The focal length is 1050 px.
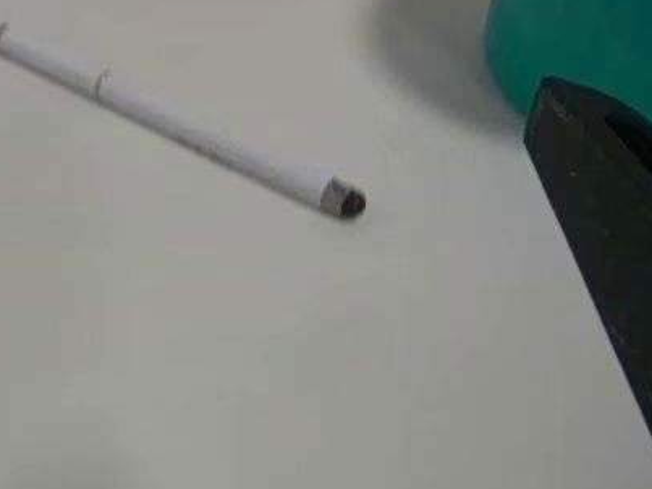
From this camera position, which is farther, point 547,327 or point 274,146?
point 274,146

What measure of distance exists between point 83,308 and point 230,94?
0.101 meters

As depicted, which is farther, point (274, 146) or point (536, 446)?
point (274, 146)

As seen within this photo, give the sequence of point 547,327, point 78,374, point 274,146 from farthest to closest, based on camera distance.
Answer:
point 274,146, point 547,327, point 78,374

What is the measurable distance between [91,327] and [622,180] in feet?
0.589

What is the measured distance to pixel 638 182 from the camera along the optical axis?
112 mm

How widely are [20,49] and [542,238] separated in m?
0.173

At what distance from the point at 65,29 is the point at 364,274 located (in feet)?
0.480

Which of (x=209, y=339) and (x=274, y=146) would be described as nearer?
(x=209, y=339)

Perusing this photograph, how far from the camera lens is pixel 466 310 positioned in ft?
0.948

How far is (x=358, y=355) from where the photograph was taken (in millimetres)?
274

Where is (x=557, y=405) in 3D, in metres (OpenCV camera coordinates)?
(0.052, 0.037, 0.272)

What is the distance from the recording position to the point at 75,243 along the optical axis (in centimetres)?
28.8

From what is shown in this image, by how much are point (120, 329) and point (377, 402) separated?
0.065m

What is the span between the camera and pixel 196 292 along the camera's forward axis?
0.923ft

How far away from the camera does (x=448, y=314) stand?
28.6cm

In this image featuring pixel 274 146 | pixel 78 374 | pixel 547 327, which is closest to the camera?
pixel 78 374

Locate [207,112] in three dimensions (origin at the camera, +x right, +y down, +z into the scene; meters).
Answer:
(-0.038, -0.042, 0.335)

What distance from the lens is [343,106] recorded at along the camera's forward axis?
34.2 centimetres

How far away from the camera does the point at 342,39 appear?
1.210 feet

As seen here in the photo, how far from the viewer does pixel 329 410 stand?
261 millimetres

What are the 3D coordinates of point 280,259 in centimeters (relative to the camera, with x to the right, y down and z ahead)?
(-1.3, 0.4, 29.2)

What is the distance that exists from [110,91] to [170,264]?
72mm
